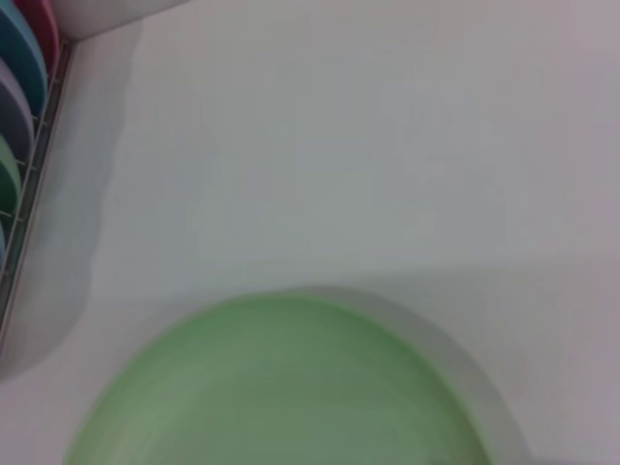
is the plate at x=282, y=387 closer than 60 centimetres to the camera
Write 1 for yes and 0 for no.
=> 1
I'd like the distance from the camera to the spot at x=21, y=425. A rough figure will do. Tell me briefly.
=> Close to 31 centimetres.
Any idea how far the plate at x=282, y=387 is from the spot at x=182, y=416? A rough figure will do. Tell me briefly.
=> They're about 5 centimetres apart.
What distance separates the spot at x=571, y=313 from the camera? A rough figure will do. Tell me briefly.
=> 21 centimetres, roughly.
